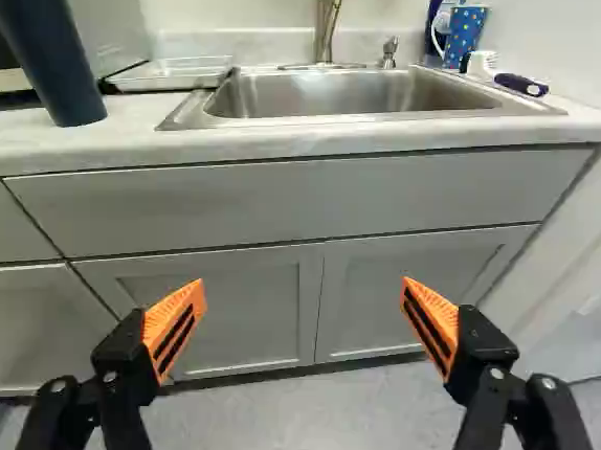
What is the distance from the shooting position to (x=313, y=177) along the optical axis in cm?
37.9

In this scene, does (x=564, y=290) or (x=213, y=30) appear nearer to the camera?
(x=564, y=290)

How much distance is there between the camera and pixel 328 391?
32.70 inches

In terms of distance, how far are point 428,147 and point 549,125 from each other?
0.19 m

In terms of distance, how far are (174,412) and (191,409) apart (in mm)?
53

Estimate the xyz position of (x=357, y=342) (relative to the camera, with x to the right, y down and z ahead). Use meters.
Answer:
(0.165, 0.343, 0.716)

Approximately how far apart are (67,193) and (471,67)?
2.969 ft

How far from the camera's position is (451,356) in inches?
4.64

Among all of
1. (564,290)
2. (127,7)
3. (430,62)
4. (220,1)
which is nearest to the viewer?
(564,290)

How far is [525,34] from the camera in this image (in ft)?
1.78

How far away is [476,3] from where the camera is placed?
67.3 centimetres

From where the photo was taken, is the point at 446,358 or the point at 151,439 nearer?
the point at 446,358

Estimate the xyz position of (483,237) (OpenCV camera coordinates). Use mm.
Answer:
(368, 25, 500)

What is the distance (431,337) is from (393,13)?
97.4 cm

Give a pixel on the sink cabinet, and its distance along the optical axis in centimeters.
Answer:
[307, 198], 40.1 centimeters

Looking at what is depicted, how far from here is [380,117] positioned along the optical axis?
0.37m

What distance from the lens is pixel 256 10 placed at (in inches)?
28.74

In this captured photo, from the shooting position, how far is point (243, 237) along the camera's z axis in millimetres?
429
